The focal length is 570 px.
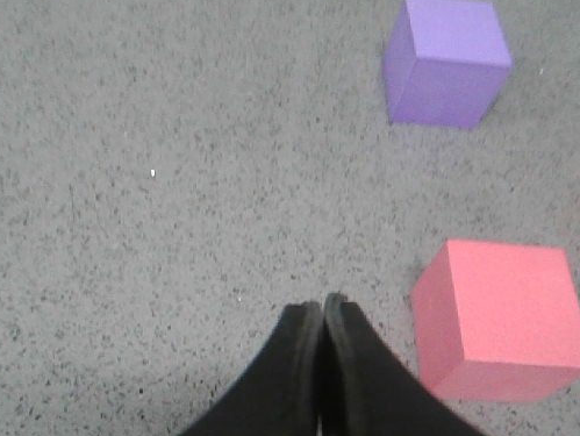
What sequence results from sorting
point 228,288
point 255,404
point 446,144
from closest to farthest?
point 255,404, point 228,288, point 446,144

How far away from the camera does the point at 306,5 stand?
439 mm

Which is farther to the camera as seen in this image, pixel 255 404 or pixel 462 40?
pixel 462 40

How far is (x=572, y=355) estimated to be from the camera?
0.790 ft

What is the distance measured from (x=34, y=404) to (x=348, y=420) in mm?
229

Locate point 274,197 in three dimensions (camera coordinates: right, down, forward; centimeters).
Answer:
(-0.9, -1.2, 33.9)

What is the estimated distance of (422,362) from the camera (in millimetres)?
286

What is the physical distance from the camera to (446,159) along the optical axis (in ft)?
1.22

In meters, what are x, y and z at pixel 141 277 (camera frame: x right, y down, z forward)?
(-0.077, 0.031, 0.302)

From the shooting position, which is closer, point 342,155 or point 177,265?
point 177,265

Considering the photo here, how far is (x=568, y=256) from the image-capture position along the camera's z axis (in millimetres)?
340

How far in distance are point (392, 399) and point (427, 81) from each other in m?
0.30

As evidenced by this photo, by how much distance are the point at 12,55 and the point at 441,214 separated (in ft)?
0.95

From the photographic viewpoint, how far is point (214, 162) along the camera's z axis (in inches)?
13.68

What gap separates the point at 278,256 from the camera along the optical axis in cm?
31.7

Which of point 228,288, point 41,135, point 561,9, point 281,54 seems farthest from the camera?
point 561,9

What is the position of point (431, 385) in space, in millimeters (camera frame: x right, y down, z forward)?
(68, 80, 271)

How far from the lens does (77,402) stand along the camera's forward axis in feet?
0.87

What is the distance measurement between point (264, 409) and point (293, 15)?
397 mm

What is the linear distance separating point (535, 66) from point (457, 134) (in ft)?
0.36

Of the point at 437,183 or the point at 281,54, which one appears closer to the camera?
the point at 437,183

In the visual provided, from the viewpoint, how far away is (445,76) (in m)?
0.35

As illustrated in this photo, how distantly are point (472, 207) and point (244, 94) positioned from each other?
165 millimetres
